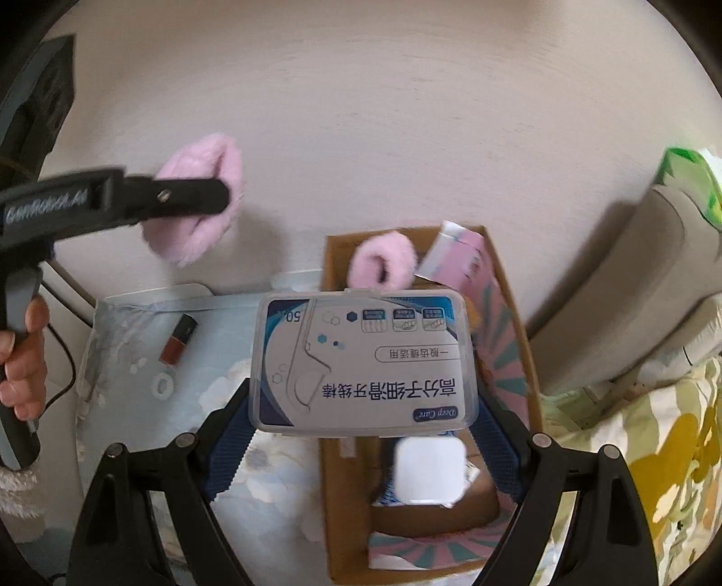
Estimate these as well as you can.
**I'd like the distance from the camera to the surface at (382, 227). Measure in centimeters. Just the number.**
27.5

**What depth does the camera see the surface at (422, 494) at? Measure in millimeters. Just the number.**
181

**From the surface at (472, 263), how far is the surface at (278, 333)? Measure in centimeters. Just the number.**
24.4

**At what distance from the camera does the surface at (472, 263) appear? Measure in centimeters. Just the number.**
28.6

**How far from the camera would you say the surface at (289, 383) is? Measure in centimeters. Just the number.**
9.7

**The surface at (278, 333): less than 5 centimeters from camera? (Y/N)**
N

